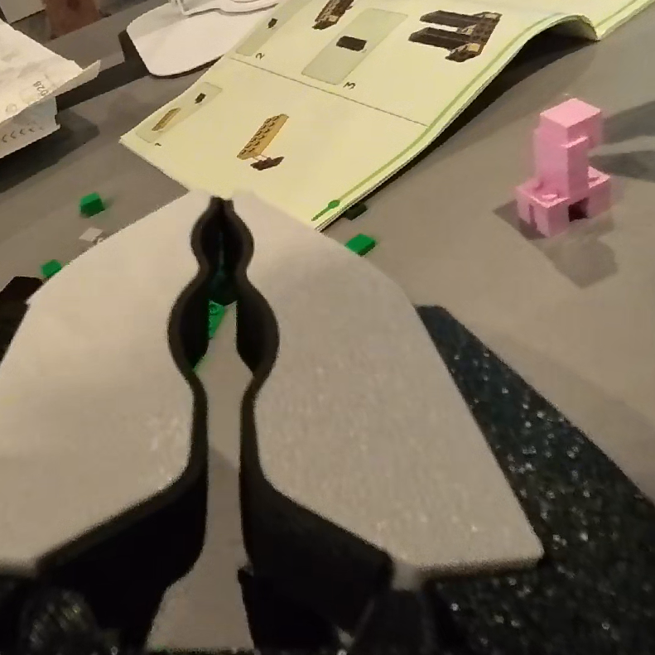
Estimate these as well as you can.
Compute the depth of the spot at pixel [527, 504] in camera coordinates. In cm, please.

About 7.6cm.

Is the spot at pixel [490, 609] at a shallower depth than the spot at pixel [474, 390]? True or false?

True.

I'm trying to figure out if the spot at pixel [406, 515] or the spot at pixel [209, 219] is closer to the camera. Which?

The spot at pixel [406, 515].

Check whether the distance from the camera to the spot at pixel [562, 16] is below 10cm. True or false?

False.

